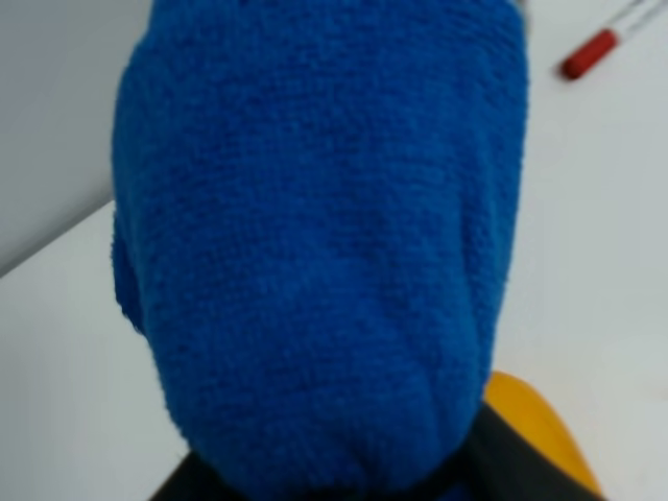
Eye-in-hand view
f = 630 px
pixel column 29, row 342 depth value ... 35.8 centimetres
distance camera to pixel column 651, row 142 ... 43.7 centimetres
distance pixel column 651, row 142 to pixel column 97, row 168 ... 37.6 centimetres
distance camera to pixel column 555, row 412 ... 36.1 centimetres
depth reading for pixel column 535, row 264 ... 40.0 centimetres
